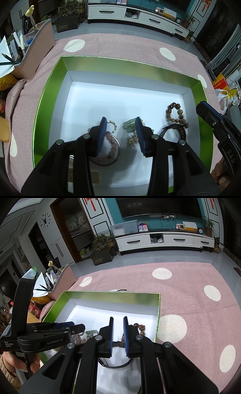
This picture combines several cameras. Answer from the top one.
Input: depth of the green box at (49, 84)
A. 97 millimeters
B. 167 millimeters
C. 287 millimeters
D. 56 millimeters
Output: A
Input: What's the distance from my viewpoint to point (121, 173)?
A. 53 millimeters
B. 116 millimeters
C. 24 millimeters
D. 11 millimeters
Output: B
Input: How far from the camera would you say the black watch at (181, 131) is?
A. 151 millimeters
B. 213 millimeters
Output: A
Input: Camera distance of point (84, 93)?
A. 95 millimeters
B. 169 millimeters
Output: B
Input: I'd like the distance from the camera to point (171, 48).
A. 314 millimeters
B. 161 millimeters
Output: A
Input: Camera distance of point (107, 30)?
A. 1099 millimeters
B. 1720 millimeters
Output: A
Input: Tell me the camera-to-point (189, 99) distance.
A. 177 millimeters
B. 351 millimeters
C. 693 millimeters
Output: A
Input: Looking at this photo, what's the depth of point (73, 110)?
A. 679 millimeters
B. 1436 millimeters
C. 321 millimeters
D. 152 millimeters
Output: D
